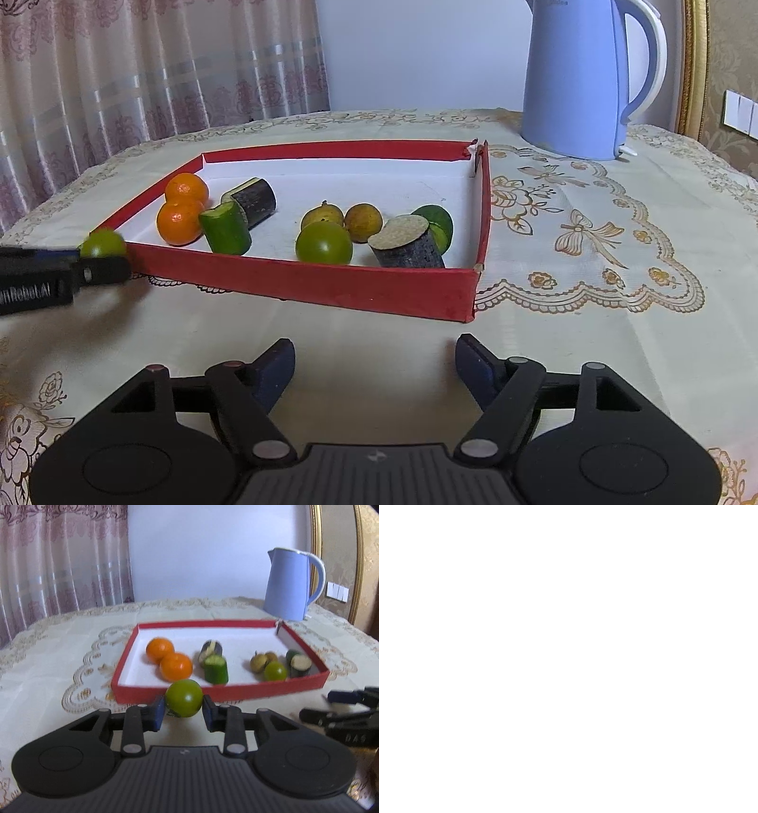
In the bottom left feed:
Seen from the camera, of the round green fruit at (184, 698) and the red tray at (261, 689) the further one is the red tray.
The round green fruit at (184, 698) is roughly 0.031 m across.
